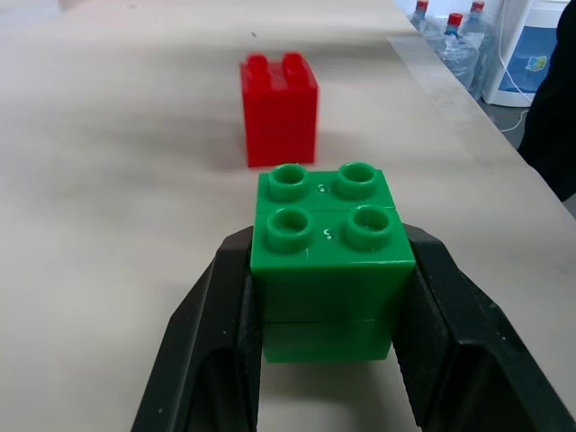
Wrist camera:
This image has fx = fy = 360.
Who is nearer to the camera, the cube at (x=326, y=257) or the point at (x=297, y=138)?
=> the cube at (x=326, y=257)
